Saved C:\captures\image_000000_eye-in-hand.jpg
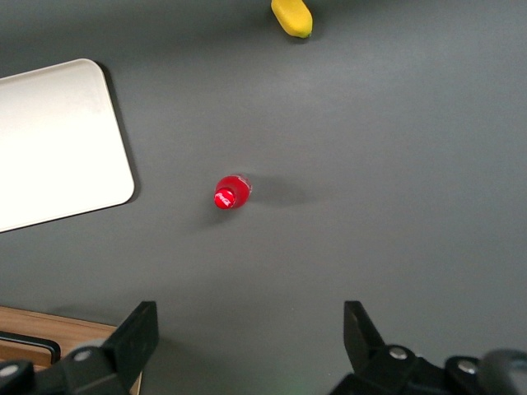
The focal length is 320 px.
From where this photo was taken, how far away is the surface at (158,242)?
The estimated depth of the surface at (158,242) from the camera is 61.0 centimetres.
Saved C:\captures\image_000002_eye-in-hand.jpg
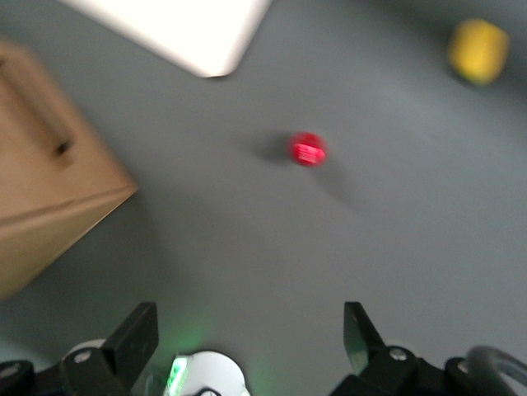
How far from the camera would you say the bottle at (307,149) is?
Relative to the camera, the bottle at (307,149) sits at a depth of 52.0 centimetres.
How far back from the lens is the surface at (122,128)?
The camera sees the surface at (122,128) at a depth of 60.8 centimetres.
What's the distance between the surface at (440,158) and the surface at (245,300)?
A string stretched from the surface at (440,158) to the surface at (245,300) would measure 45.6 centimetres.
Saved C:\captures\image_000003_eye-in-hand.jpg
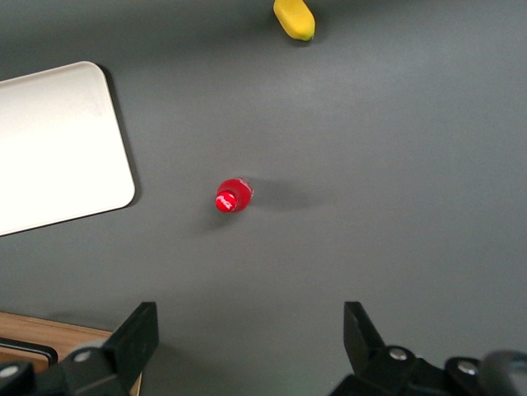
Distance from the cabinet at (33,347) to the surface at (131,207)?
The cabinet at (33,347) lies at a distance from the surface at (131,207) of about 28.1 centimetres.
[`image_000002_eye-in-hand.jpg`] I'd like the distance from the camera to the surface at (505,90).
The depth of the surface at (505,90) is 51.5 centimetres.
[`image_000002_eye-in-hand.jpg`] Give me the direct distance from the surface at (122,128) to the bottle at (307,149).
The surface at (122,128) and the bottle at (307,149) are 36.0 centimetres apart.
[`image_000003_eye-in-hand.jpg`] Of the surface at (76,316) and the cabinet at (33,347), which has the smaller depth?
Of the surface at (76,316) and the cabinet at (33,347), nearest the camera position is the cabinet at (33,347).
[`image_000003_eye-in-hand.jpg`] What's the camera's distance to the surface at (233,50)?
Seen from the camera, the surface at (233,50) lies at a depth of 56.3 centimetres.
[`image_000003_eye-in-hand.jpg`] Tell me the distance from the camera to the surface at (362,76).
Seen from the camera, the surface at (362,76) lies at a depth of 55.8 centimetres.
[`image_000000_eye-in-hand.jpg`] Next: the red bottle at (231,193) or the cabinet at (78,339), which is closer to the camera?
Between the red bottle at (231,193) and the cabinet at (78,339), the lens is nearest to the red bottle.
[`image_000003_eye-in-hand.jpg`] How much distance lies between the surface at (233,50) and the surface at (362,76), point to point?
The actual distance between the surface at (233,50) and the surface at (362,76) is close to 23.2 centimetres.
